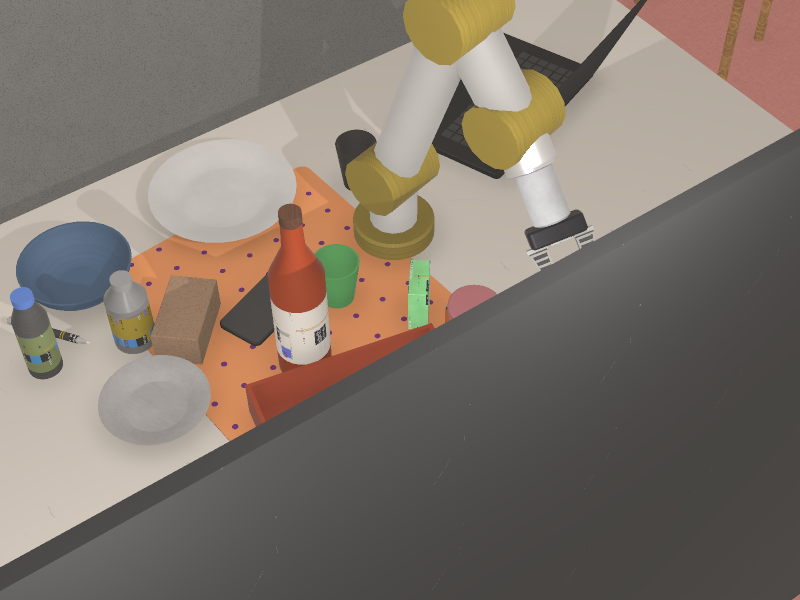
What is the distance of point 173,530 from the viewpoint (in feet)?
3.68

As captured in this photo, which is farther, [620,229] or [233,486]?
[620,229]

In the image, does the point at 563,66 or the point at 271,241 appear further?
the point at 563,66

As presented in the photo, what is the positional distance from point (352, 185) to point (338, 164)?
0.21m

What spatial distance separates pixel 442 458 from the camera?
1333 millimetres

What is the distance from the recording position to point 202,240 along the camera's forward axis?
1.98 m

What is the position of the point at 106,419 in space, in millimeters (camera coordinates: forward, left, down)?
(1764, 400, 163)

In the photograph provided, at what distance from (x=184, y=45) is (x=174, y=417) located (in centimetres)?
69.8

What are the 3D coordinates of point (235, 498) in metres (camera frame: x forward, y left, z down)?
(1.148, 0.146, 0.176)

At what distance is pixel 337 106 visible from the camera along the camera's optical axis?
2217 mm

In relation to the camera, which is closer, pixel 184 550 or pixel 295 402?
pixel 184 550

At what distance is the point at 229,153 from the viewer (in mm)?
2119

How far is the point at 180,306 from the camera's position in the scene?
184.7 cm

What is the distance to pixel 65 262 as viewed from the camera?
77.62 inches

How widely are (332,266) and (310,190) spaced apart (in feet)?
0.68

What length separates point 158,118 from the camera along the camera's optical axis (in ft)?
7.30

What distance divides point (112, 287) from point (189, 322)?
0.391 feet
